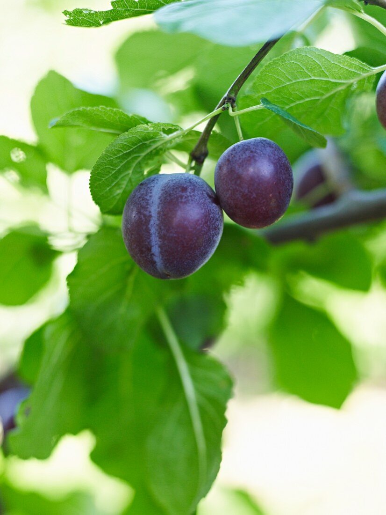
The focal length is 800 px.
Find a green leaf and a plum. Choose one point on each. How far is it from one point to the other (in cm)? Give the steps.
Green leaf: at (305, 90), depth ≈ 32.7 cm
Plum: at (171, 224), depth ≈ 30.7 cm
Gap across the image ≈ 7.8 cm
Depth gap = 32.7 - 30.7 = 2.0 cm
Distance = √(gap across the image² + depth gap²) = √(7.8² + 2.0²) = 8.1 cm
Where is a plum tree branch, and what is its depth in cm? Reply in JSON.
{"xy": [227, 99], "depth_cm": 31.3}
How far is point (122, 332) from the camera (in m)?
0.408
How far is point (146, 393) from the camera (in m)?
0.474
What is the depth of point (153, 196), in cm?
30.9
